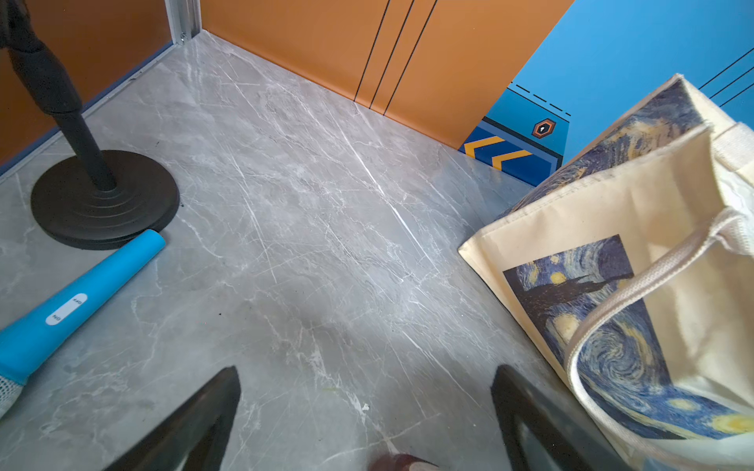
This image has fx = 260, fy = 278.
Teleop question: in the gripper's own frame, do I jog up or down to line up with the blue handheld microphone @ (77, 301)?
Down.

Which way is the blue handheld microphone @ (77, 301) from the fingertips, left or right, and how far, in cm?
Left 23.4 cm.

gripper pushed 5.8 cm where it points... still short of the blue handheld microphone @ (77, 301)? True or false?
True.

